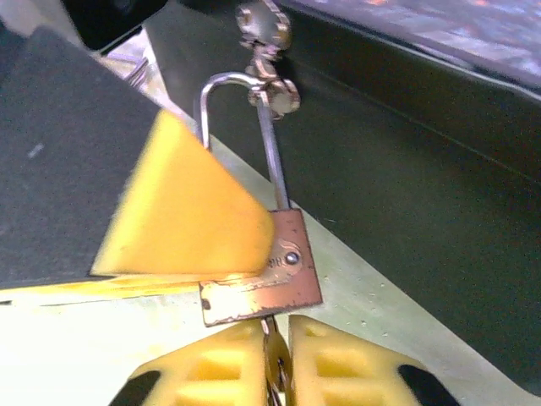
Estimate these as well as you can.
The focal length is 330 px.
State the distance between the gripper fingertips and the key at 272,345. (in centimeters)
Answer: about 1.5 cm
